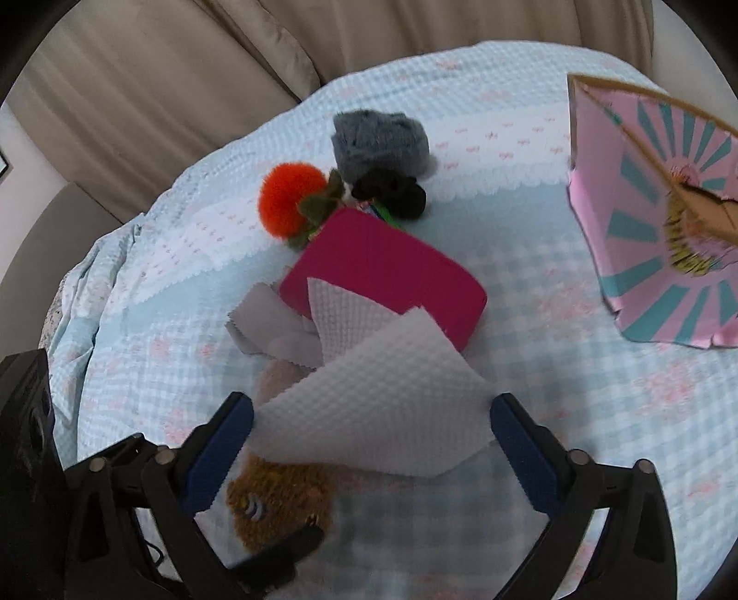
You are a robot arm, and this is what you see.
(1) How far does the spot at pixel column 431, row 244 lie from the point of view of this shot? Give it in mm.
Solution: 224
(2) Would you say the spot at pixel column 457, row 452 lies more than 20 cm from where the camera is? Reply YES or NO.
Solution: NO
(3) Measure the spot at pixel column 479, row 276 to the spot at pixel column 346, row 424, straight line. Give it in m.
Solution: 0.143
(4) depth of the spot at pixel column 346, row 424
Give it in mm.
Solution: 108
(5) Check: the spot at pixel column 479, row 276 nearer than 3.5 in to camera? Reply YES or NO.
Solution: NO
